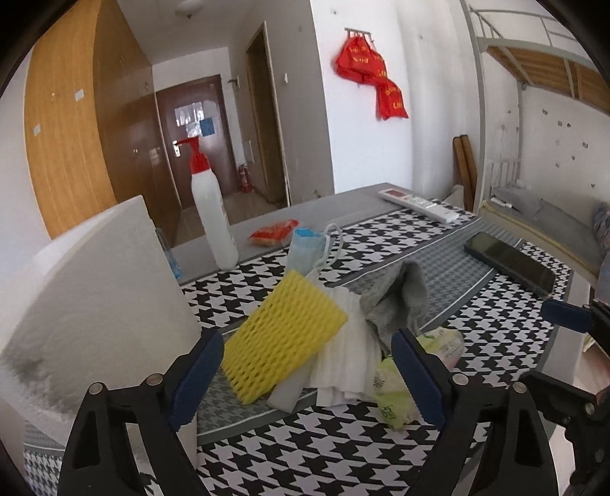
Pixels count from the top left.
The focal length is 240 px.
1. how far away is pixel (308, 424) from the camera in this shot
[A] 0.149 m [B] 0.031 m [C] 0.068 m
A
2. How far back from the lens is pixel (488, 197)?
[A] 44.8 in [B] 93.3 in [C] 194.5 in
A
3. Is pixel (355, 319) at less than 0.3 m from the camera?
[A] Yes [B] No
A
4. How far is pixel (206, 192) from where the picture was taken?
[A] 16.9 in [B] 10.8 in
B
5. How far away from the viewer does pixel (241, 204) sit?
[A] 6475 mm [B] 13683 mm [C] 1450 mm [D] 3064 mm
D
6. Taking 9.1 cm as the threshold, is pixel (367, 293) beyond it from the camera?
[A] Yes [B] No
A
